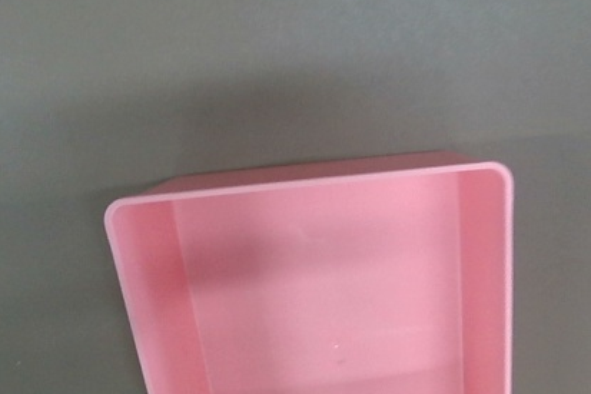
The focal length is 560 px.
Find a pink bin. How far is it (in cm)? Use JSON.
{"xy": [338, 347], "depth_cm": 46.8}
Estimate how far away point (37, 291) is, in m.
0.431
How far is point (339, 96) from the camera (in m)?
0.398
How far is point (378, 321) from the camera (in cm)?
46.2
